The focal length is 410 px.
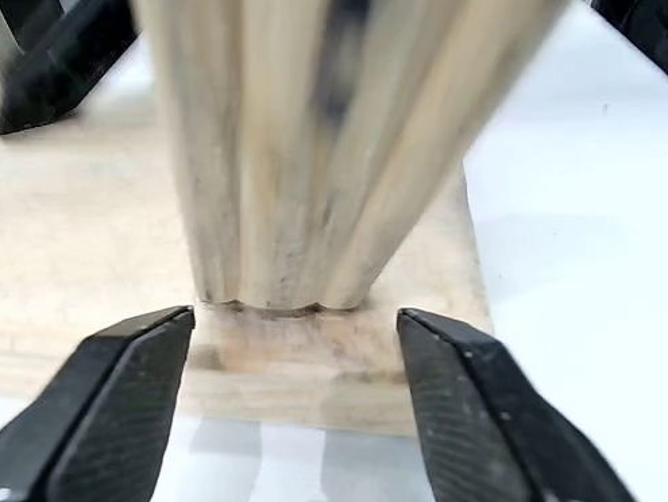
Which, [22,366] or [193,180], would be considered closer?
[193,180]

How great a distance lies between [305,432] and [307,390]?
0.038 feet

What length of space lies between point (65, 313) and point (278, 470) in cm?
7.3

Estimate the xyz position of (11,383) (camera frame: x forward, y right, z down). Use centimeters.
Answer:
(10.4, -8.9, 3.6)

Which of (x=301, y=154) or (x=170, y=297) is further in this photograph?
(x=170, y=297)

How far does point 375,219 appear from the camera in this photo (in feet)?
0.254

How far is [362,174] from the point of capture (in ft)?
0.227

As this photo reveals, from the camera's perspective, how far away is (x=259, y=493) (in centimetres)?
9.6

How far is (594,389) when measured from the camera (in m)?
0.114

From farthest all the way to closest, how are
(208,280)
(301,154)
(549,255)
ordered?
(549,255), (208,280), (301,154)

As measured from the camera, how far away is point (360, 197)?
0.073 metres

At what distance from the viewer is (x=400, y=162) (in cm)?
6.8

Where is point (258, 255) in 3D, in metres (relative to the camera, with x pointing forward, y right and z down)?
(0.088, -0.016, 0.001)

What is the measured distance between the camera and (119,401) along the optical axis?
59 mm

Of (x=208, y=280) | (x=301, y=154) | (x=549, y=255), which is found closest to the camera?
(x=301, y=154)

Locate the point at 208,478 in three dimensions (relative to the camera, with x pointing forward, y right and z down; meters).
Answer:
(0.098, -0.032, 0.059)

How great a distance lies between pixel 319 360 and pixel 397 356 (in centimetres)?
2.0

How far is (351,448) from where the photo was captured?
10.1 cm

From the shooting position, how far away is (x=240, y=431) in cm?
10.3

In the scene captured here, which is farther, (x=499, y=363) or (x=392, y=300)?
(x=392, y=300)

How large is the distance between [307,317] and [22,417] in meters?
0.070

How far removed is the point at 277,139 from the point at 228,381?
67 millimetres

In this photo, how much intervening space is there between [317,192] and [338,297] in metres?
0.040
